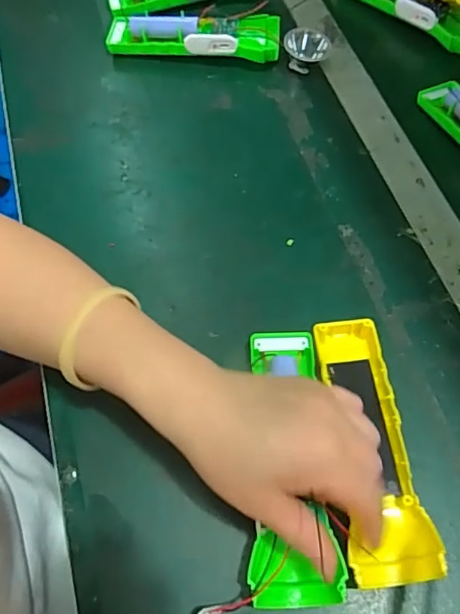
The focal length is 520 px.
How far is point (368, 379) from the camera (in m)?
0.318
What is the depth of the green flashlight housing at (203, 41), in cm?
50.9
